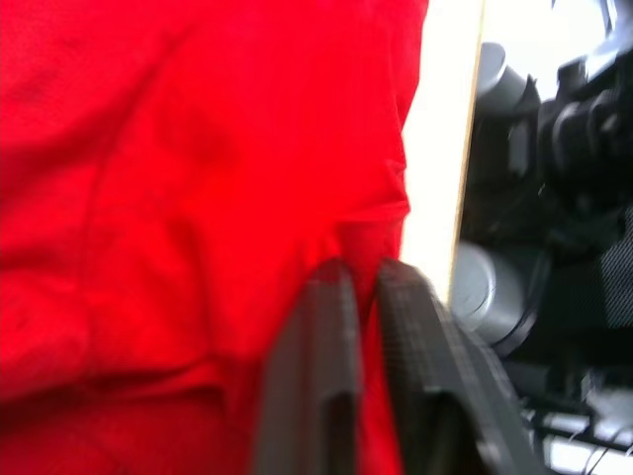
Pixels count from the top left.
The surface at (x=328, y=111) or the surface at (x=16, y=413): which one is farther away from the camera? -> the surface at (x=328, y=111)
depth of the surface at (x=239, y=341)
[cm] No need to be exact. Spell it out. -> eight centimetres
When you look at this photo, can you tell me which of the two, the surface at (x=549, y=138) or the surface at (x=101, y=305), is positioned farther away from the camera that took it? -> the surface at (x=549, y=138)
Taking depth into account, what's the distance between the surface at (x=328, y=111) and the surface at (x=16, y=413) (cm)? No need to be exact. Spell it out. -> ten centimetres
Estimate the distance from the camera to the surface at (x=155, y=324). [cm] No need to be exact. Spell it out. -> nine centimetres
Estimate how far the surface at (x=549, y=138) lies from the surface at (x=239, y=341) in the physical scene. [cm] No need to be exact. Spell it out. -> thirty centimetres
